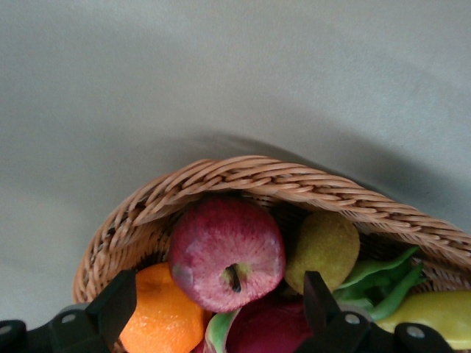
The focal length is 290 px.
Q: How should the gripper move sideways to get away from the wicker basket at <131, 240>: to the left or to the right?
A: right
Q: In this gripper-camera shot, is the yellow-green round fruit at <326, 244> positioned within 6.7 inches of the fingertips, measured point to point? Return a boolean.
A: true
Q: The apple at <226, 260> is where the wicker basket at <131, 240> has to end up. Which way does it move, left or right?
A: right
